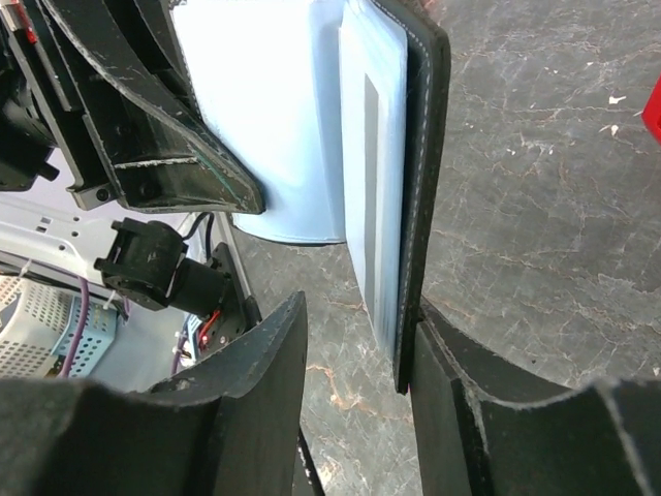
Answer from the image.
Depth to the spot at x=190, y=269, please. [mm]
546
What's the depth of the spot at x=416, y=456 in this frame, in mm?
290
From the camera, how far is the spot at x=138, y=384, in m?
0.676
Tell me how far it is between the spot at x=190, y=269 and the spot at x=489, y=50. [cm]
40.4
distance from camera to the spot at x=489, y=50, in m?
0.414
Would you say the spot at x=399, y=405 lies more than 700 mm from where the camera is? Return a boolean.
false
